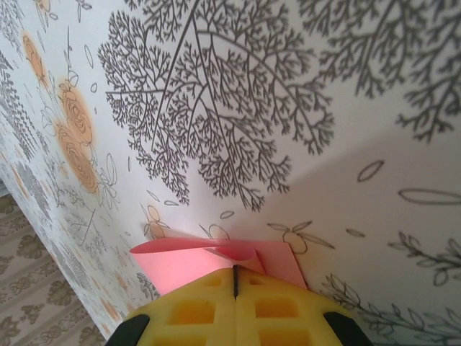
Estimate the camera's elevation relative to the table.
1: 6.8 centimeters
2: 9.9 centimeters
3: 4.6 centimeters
3

